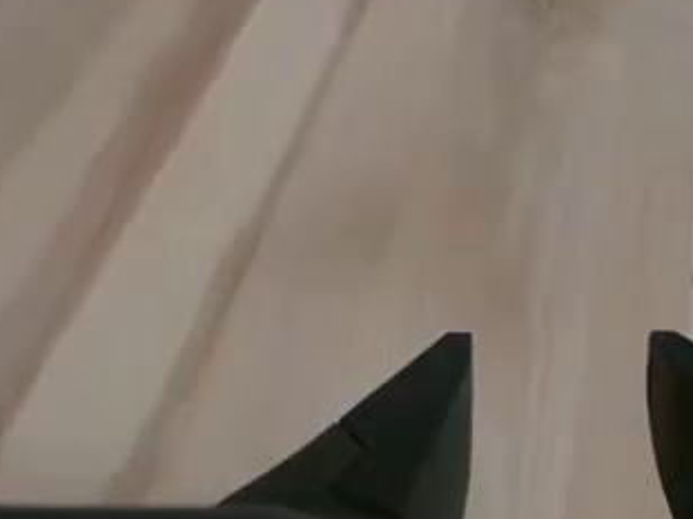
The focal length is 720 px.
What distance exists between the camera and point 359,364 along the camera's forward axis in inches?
10.69

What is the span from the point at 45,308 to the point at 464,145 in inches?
7.06

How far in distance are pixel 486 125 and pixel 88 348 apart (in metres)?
0.192

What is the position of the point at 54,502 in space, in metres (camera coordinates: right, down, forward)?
(-0.086, 0.073, 0.240)

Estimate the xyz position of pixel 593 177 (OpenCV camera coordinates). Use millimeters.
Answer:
(118, -39, 329)

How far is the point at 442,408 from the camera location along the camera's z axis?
0.254 feet

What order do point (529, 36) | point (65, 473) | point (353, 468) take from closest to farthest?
point (353, 468) → point (65, 473) → point (529, 36)

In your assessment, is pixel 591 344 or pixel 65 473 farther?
pixel 591 344

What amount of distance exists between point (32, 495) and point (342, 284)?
12.0 centimetres

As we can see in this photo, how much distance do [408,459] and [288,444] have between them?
19.6 centimetres

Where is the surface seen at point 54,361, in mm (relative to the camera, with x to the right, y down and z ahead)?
(-94, 34, 259)

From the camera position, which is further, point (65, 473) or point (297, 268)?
point (297, 268)

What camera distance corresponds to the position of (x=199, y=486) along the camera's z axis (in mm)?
246

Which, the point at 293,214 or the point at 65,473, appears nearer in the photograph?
the point at 65,473

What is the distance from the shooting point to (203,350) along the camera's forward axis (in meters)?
0.267

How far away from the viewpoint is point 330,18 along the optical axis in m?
0.349

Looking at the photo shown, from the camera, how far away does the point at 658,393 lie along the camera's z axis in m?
0.093

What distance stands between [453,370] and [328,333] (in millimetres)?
188

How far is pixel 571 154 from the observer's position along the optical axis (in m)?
0.334

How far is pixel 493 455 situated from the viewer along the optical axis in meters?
0.262

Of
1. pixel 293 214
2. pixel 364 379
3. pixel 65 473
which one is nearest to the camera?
pixel 65 473

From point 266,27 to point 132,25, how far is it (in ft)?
0.184

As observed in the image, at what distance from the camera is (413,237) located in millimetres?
300
